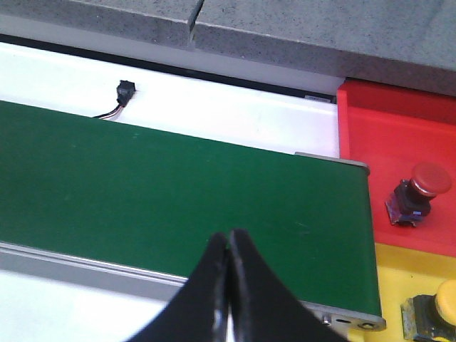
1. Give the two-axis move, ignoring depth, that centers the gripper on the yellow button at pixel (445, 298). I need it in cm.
right by 17.1; down by 12.9
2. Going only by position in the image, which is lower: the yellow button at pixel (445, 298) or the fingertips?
the yellow button at pixel (445, 298)
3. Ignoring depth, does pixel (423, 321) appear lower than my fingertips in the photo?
yes
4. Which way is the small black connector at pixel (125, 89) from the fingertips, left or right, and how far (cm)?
left by 14.6
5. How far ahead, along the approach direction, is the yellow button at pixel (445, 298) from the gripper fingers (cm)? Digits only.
12.9
